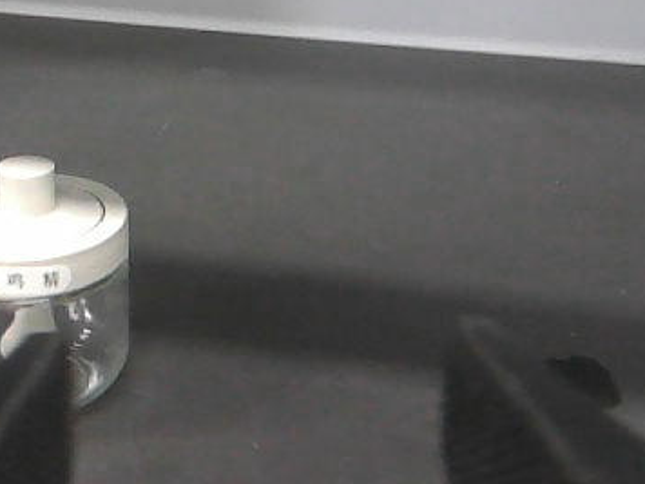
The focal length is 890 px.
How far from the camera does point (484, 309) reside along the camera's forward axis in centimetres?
48.9

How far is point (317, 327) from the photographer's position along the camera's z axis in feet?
1.502

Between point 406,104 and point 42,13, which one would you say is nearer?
point 406,104

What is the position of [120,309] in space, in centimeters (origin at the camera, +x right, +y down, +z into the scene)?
(-8.8, 2.9, 38.6)

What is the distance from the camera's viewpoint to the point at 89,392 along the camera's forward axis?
38.1 cm

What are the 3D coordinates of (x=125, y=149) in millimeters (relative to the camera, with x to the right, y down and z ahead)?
(-144, -67, 642)

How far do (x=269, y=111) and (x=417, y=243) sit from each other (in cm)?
24.2

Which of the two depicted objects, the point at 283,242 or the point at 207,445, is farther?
the point at 283,242

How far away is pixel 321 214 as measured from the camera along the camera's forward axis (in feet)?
1.882

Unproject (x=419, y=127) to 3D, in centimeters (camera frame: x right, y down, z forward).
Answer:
(7.9, -9.3, 73.1)

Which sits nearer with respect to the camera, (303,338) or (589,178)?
(303,338)

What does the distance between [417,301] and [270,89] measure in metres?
0.355

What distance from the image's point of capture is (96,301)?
1.177 feet

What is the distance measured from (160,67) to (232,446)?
52.5cm

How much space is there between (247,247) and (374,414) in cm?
15.8

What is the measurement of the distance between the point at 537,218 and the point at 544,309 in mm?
115

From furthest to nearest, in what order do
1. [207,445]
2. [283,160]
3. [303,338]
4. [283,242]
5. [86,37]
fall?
1. [86,37]
2. [283,160]
3. [283,242]
4. [303,338]
5. [207,445]

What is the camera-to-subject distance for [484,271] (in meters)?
0.525

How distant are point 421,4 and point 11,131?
0.467m

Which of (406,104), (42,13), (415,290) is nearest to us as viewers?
(415,290)

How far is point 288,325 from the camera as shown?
457mm

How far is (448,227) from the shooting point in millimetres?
574

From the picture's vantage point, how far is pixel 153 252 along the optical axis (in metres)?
0.510
